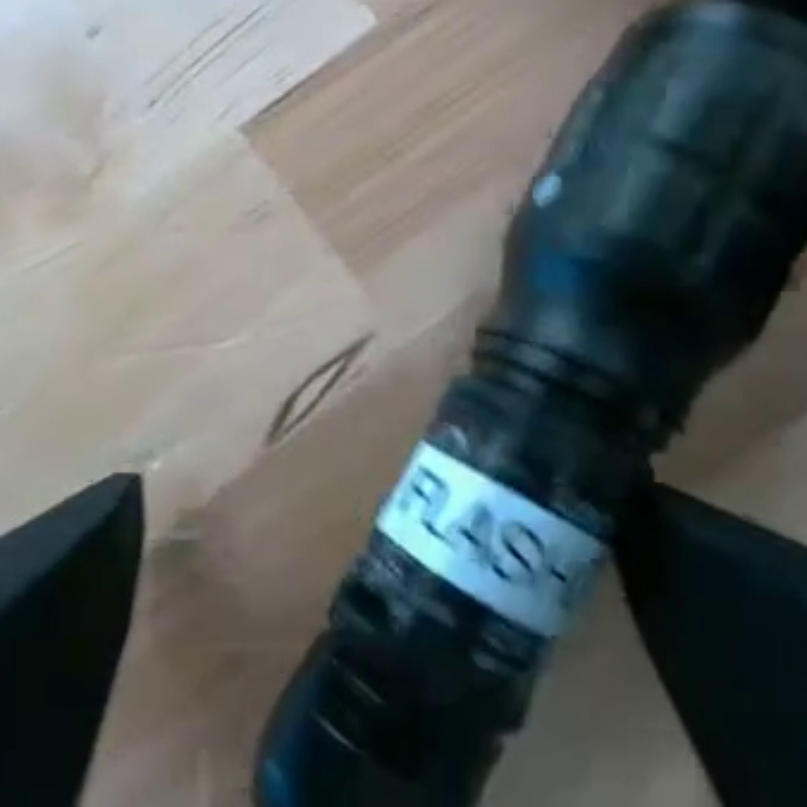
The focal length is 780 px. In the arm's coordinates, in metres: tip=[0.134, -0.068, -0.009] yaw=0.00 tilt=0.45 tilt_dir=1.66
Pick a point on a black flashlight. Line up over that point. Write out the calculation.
Black flashlight: pixel (562, 473)
Going straight down, the gripper lands at: (397, 512)
Error right in the picture ~ 0.017 m
Error up in the picture ~ 0.006 m
Picture right, in the arm's axes = (cos(yaw), sin(yaw)) = (cos(0.00), sin(0.00)) = (1.000, 0.000)
Picture up, in the arm's axes = (-sin(yaw), cos(yaw)) = (0.000, 1.000)
Move = error right * picture right + error up * picture up = 0.017 * (1.000, 0.000) + 0.006 * (0.000, 1.000) = (0.017, 0.006) m
New position = tip + move = (0.134, -0.068) + (0.017, 0.006) = (0.151, -0.062) m
Length of the move = sqrt(0.017**2 + 0.006**2) = 0.018 m
Already lined up (within 0.02 m)? 0.018 < 0.02, so yes
